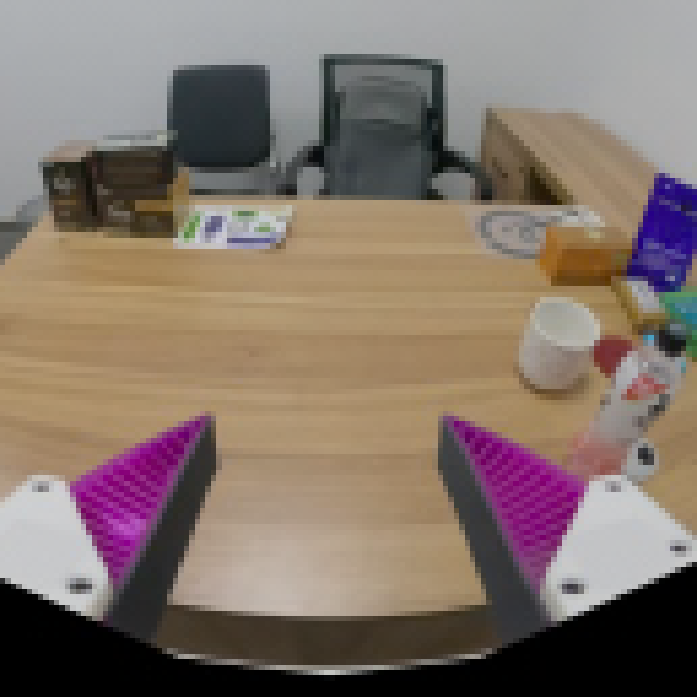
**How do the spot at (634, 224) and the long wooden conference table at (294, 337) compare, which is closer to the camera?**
long wooden conference table at (294, 337)

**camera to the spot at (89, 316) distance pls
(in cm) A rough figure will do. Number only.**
61

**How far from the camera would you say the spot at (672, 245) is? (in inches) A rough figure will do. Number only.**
26

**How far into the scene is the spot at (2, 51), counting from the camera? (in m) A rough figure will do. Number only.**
1.33

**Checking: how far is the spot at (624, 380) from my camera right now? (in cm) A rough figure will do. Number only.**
37

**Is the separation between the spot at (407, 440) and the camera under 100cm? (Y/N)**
Y.

